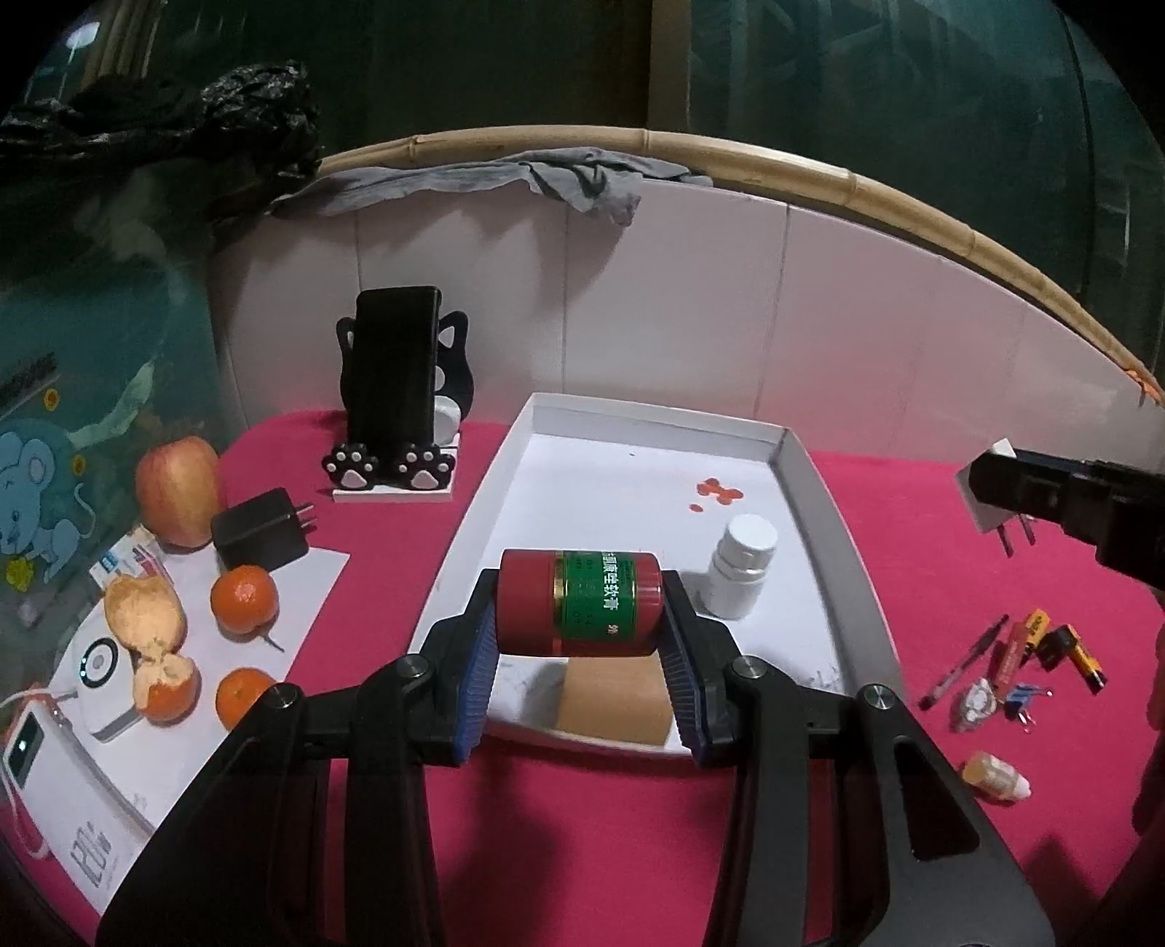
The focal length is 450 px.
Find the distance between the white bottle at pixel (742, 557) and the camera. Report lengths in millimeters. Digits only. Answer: 230
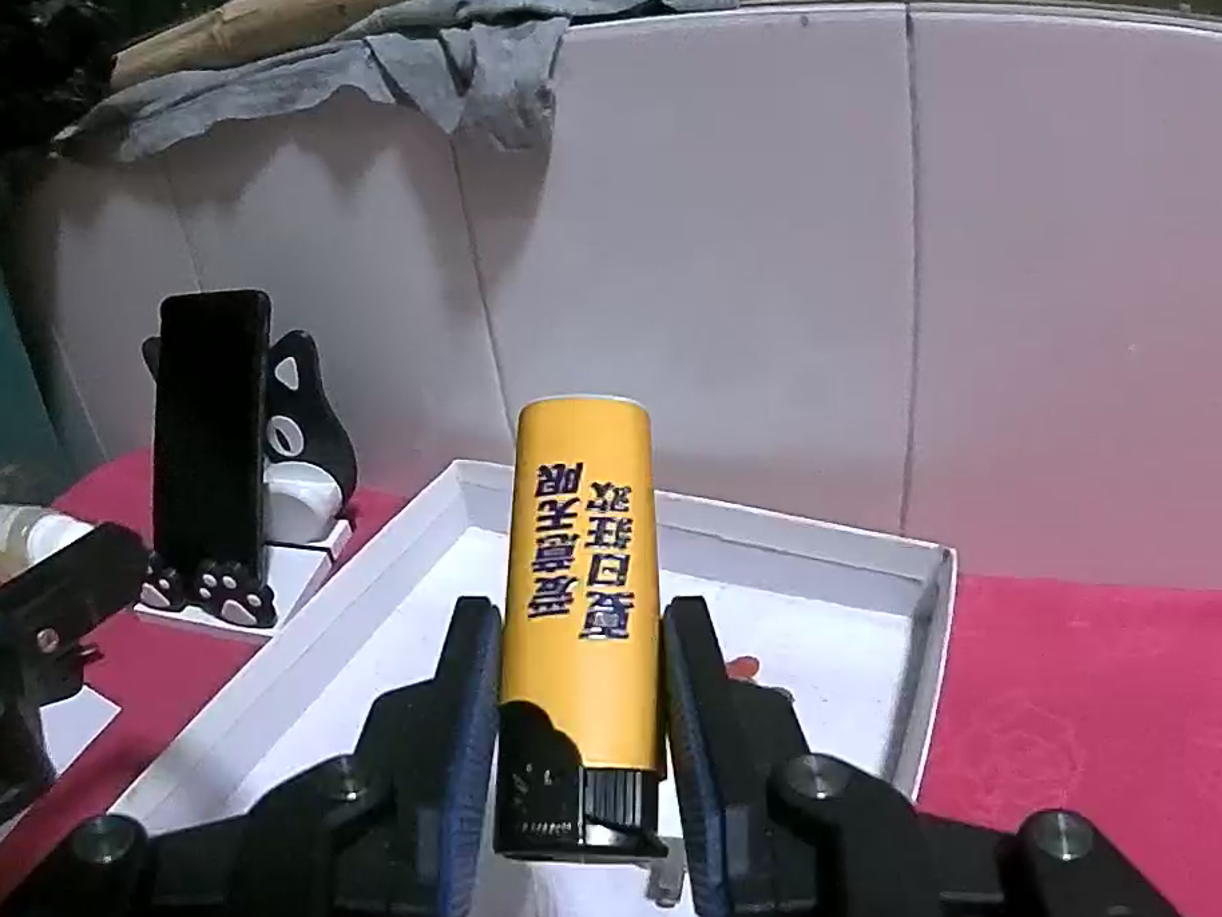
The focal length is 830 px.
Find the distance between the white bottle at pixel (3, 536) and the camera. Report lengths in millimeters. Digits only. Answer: 162
